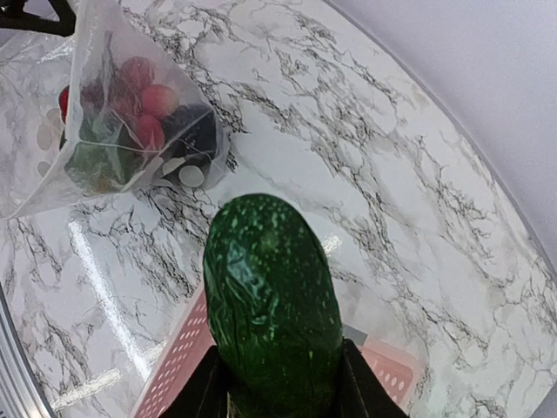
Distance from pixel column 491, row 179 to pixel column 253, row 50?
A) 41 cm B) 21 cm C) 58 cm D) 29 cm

A

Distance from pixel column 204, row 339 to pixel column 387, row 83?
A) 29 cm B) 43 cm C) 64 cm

B

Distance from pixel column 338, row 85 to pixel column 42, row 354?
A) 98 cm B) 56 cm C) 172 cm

B

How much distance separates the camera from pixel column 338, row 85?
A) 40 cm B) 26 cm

A

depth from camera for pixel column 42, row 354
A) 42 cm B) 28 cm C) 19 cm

B

